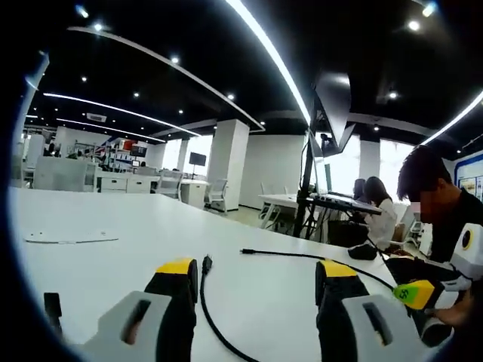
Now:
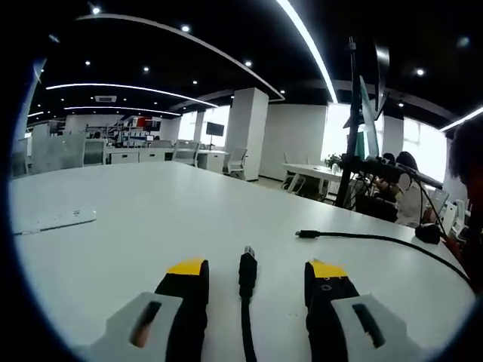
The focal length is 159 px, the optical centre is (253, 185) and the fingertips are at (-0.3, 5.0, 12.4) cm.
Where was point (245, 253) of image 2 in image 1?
[205, 256]
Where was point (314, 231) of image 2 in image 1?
[251, 250]
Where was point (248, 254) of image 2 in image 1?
[208, 257]
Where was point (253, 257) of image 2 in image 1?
[210, 259]
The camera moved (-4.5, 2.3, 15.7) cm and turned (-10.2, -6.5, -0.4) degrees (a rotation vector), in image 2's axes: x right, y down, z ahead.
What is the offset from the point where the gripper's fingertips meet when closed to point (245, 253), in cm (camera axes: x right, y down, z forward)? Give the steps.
Match in image 1: (205, 256)
Lens distortion: too large to triangulate
Depth by eye ≈ 13.1 cm
Right of the camera ≈ -0.7 cm
Down from the camera ≈ 6.0 cm
Offset = (right, down, depth) − fingertips = (-0.7, 6.0, 13.1) − (-0.3, 5.0, 12.4) = (-0.4, 1.0, 0.7) cm
Would the fingertips close on that exact spot? maybe
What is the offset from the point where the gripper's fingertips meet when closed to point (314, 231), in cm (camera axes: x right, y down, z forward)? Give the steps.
Match in image 1: (251, 250)
Lens distortion: too large to triangulate
Depth by eye ≈ 20.2 cm
Right of the camera ≈ 8.3 cm
Down from the camera ≈ 6.5 cm
Offset = (right, down, depth) − fingertips = (8.3, 6.5, 20.2) − (-0.3, 5.0, 12.4) = (8.6, 1.5, 7.8) cm
Would the fingertips close on that exact spot? no
